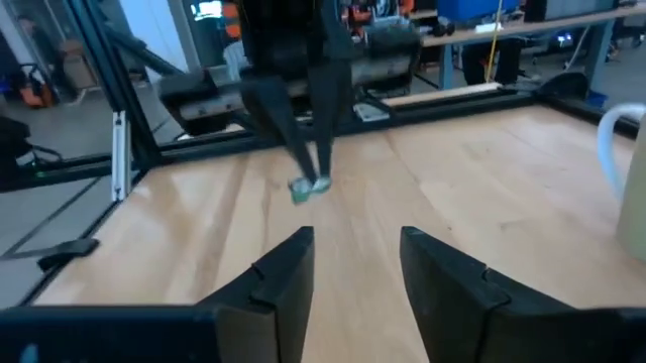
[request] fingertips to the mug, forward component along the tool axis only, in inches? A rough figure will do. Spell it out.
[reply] Six inches
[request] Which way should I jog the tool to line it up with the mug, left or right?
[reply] Right
